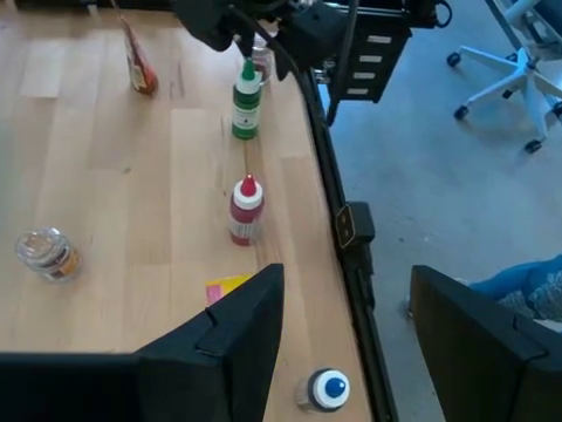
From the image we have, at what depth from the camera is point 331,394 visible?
29.0 centimetres

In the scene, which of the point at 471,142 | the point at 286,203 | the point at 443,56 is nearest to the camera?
the point at 286,203

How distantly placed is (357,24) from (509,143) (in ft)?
4.76

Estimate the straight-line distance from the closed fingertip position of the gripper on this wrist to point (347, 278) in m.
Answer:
0.34

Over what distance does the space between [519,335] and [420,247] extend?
145.2 centimetres

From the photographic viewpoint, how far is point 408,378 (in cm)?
119.2

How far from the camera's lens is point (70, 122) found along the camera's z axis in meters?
0.50

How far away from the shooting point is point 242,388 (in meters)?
0.07

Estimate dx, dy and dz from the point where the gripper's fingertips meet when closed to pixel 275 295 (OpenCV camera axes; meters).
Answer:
(-0.020, 0.000, -0.020)

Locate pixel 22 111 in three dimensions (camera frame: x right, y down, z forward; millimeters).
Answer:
(-323, -124, 501)

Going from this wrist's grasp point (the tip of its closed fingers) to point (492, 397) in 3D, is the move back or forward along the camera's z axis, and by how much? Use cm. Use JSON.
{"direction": "back", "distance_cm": 4.5}

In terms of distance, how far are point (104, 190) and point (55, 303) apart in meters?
0.14

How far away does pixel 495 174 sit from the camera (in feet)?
5.42

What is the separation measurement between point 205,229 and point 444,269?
1192 millimetres

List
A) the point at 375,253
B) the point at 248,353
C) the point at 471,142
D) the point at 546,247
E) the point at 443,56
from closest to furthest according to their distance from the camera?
1. the point at 248,353
2. the point at 375,253
3. the point at 546,247
4. the point at 471,142
5. the point at 443,56

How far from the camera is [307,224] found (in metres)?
0.47

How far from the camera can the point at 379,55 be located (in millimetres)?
735

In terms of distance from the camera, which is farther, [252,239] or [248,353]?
[252,239]

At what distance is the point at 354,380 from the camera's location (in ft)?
1.28

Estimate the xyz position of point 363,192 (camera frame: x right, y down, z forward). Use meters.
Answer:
(0.335, -0.073, 1.510)

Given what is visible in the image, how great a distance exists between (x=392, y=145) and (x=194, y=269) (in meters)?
1.40

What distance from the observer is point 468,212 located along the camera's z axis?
1527mm

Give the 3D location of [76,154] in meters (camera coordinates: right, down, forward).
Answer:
(-0.247, -0.069, 0.480)

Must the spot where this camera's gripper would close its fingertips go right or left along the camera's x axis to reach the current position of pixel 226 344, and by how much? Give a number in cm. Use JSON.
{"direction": "left", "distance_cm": 2.8}

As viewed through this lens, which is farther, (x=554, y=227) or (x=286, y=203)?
(x=554, y=227)

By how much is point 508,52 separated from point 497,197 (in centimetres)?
110.3
